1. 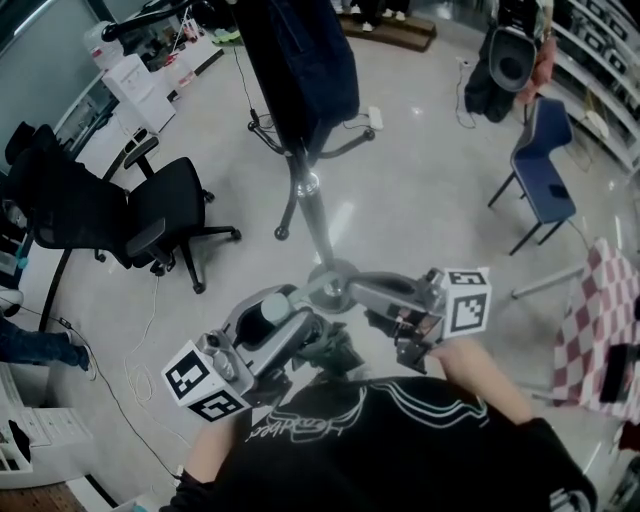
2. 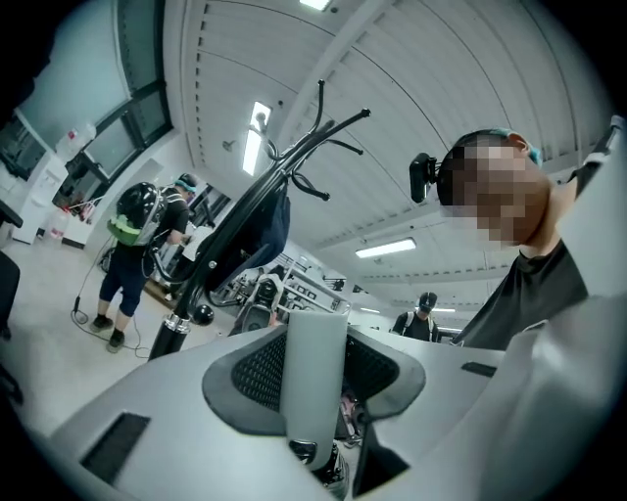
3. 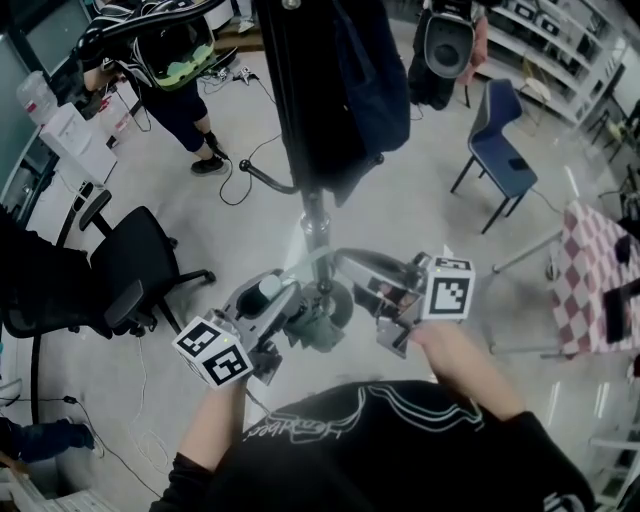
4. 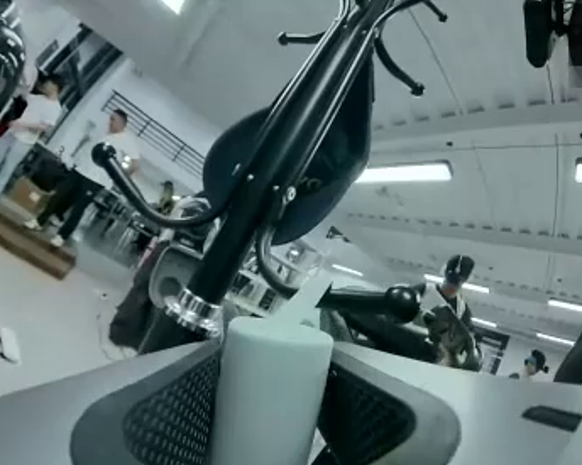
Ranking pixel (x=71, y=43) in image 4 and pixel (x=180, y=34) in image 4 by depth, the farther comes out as pixel (x=71, y=43) in image 4.
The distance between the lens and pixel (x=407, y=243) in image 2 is 6 ft.
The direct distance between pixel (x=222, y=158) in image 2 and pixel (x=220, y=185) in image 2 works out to 3 ft.
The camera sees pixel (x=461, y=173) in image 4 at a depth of 8 ft.
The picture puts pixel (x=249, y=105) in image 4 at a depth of 10 ft.
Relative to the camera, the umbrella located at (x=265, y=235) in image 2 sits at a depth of 1 ft.
